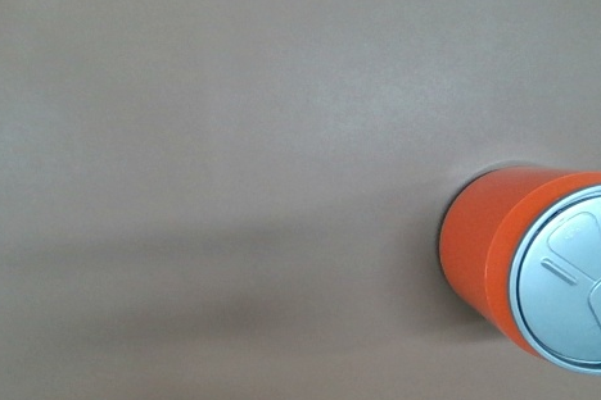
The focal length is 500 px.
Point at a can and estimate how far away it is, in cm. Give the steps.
Position in the image: (578, 260)
Edges: (563, 367), (578, 171)
Span in pixels = √((578 - 563)² + (367 - 171)²) = 197 px
Real span ≈ 16.8 cm
Distance = focal length · real span / span in pixels = 500 · 16.8 / 197 = 42.6 cm
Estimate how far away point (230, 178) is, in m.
0.60
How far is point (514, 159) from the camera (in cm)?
58.5
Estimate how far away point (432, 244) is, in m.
0.61
